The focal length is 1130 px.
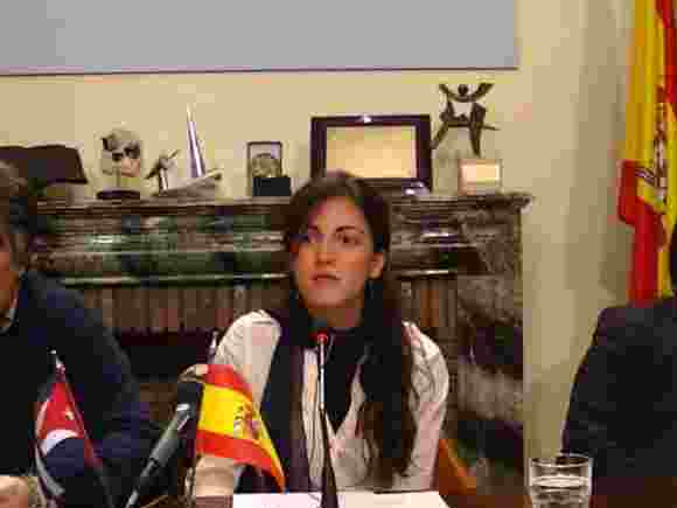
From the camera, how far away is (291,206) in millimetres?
2261

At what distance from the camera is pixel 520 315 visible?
11.7 ft

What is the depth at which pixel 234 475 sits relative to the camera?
73.7 inches

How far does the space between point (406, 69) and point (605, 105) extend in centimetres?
69

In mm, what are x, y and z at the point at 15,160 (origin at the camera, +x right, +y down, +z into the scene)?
(-992, -287, 3452)

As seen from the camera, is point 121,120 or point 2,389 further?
point 121,120

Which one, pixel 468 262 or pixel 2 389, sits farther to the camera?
pixel 468 262

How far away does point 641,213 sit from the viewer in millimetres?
3475

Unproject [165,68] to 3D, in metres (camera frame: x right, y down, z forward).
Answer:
(-0.58, -0.62, 3.76)

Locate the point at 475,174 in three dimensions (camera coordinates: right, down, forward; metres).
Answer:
(0.43, -0.25, 3.56)

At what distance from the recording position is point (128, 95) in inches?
149

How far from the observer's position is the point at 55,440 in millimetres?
1409

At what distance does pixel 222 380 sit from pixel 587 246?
8.78 ft

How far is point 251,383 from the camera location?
2.11 meters

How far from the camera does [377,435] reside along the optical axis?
6.60 feet

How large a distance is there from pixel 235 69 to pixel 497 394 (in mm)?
1378

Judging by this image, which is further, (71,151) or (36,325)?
(71,151)

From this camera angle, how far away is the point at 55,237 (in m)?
3.49

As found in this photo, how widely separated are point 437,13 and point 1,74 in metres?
1.47

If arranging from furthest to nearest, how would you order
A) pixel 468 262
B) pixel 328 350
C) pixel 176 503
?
pixel 468 262
pixel 328 350
pixel 176 503

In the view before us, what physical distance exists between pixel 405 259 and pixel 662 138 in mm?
879

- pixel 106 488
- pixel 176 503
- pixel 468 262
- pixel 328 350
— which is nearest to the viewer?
pixel 106 488

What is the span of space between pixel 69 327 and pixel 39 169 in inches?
65.3
